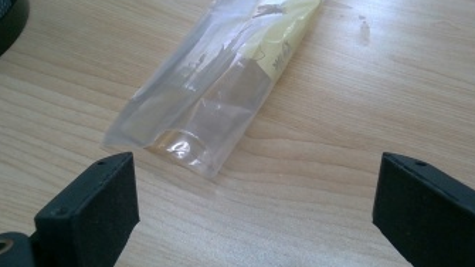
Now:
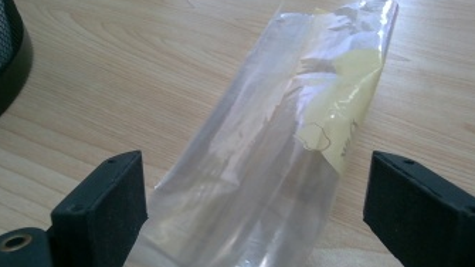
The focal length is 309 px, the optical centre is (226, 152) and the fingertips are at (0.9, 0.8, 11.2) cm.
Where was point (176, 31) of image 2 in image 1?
out of view
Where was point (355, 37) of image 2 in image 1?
out of view
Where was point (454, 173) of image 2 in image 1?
[372, 89]
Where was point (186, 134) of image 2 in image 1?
[157, 63]
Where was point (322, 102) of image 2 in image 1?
[265, 32]
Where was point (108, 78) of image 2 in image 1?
[94, 24]
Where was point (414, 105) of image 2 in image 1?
[349, 41]
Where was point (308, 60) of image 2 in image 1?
[263, 6]
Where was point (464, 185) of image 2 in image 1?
[379, 97]
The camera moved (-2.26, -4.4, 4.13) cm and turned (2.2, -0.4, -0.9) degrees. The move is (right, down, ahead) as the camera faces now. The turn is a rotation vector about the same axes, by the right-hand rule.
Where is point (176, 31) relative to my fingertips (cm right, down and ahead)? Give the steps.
Same point in image 1: out of view, so can't triangulate
Depth by eye: about 23.5 cm
Right of the camera = (x - centre x) * depth / focal length = (176 - 226) * 23.5 / 309 = -3.8 cm
Down from the camera = (y - centre y) * depth / focal length = (31 - 152) * 23.5 / 309 = -9.2 cm
From the fingertips = (right, down, depth) - fingertips = (-3.8, -9.2, 23.5) - (0.9, 0.8, 11.2) = (-4.7, -10.0, 12.3) cm
Between the fingers? no
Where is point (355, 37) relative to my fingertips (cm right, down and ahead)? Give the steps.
Same point in image 1: out of view, so can't triangulate
Depth by eye: about 20.1 cm
Right of the camera = (x - centre x) * depth / focal length = (355 - 226) * 20.1 / 309 = 8.4 cm
Down from the camera = (y - centre y) * depth / focal length = (37 - 152) * 20.1 / 309 = -7.5 cm
From the fingertips = (right, down, depth) - fingertips = (8.4, -7.5, 20.1) - (0.9, 0.8, 11.2) = (7.5, -8.3, 8.9) cm
Between the fingers? no
